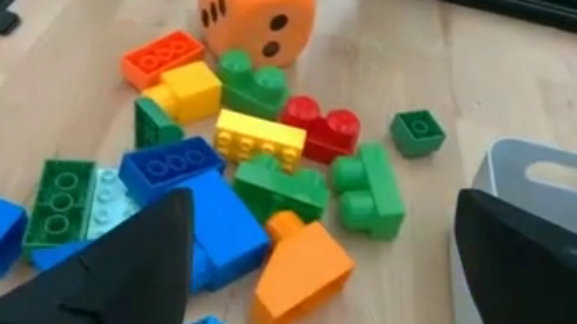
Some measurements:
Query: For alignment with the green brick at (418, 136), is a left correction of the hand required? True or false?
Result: False.
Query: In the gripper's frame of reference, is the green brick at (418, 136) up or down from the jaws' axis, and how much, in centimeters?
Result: Go 10.6 centimeters down.
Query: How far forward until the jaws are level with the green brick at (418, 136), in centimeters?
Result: Still 29.9 centimeters.
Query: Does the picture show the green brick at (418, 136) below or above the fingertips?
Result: The green brick at (418, 136) appears above the fingertips in the picture.
